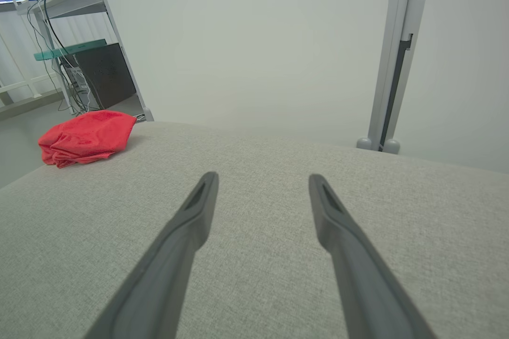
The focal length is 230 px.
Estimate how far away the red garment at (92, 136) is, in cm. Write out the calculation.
True span: about 17.7 cm
Opposite edges: (42, 150), (133, 125)
Span in pixels = sqrt((133 - 42)^2 + (150 - 125)^2) = 94 px
Distance = focal length * true span / span in pixels = 230 * 17.7 / 94 = 43.3 cm
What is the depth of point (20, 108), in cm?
223.8
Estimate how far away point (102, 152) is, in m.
0.424
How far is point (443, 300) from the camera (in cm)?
17.2
